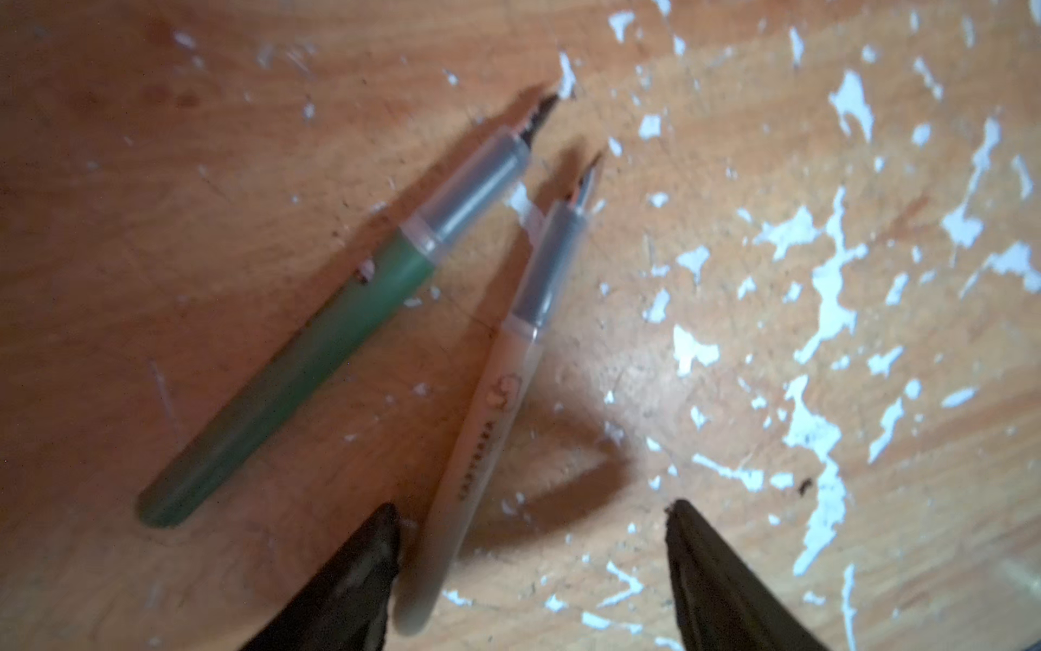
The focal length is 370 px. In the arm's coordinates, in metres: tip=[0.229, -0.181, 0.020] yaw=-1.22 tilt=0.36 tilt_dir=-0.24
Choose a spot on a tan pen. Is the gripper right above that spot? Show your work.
Tan pen: pixel (484, 417)
Going straight down, the gripper lands at: (518, 498)
Offset right in the image ≈ -0.010 m
Offset up in the image ≈ 0.027 m
Image right, in the arm's axes = (cos(yaw), sin(yaw)) = (cos(-1.22), sin(-1.22)) = (0.344, -0.939)
Image up, in the arm's axes = (-sin(yaw), cos(yaw)) = (0.939, 0.344)
Move = offset right * image right + offset up * image up = -0.010 * (0.344, -0.939) + 0.027 * (0.939, 0.344) = (0.022, 0.019) m
Target = tip + move = (0.229, -0.181) + (0.022, 0.019) = (0.251, -0.162) m
Distance to move = sqrt(0.022^2 + 0.019^2) = 0.029 m
Lined up (within 0.02 m)? 0.029 >= 0.02, so no
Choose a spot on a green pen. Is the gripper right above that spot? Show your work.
Green pen: pixel (315, 361)
Going straight down, the gripper lands at: (518, 498)
Offset right in the image ≈ -0.047 m
Offset up in the image ≈ 0.043 m
Image right, in the arm's axes = (cos(yaw), sin(yaw)) = (cos(-1.22), sin(-1.22)) = (0.344, -0.939)
Image up, in the arm's axes = (-sin(yaw), cos(yaw)) = (0.939, 0.344)
Move = offset right * image right + offset up * image up = -0.047 * (0.344, -0.939) + 0.043 * (0.939, 0.344) = (0.024, 0.059) m
Target = tip + move = (0.229, -0.181) + (0.024, 0.059) = (0.253, -0.122) m
Distance to move = sqrt(0.024^2 + 0.059^2) = 0.064 m
Lined up (within 0.02 m)? 0.064 >= 0.02, so no
